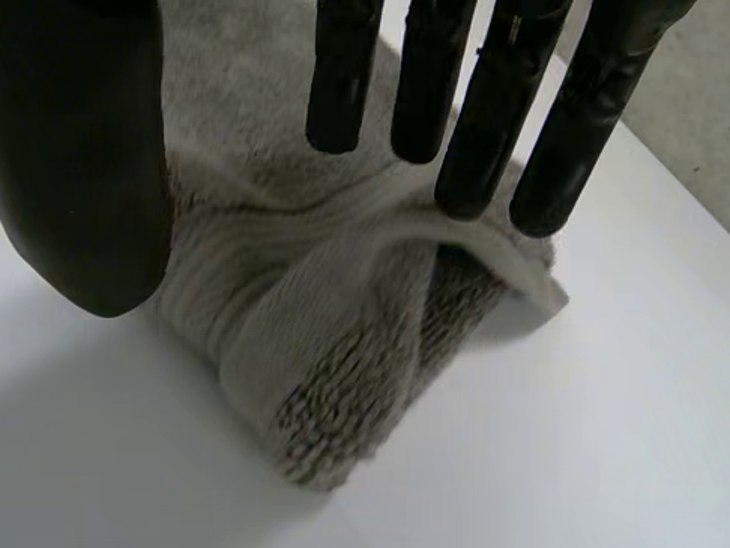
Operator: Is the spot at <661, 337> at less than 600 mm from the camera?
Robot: yes
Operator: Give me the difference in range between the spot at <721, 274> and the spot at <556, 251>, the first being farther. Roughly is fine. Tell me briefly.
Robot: 96 mm.
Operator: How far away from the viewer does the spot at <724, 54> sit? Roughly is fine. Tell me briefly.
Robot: It's roughly 527 mm from the lens.
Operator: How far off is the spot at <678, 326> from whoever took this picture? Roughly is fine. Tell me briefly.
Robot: 441 mm from the camera.
